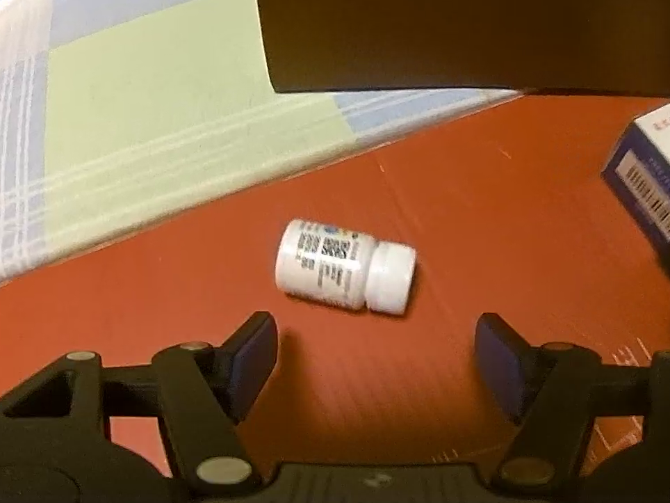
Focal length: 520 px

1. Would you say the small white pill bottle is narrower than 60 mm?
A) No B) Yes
B)
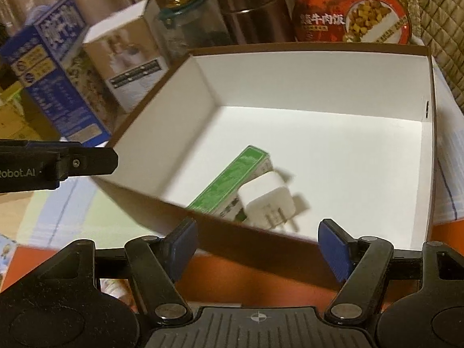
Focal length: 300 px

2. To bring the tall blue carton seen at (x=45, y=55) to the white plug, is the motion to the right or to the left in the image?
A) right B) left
A)
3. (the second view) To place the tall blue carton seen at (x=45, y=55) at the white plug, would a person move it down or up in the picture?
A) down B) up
A)
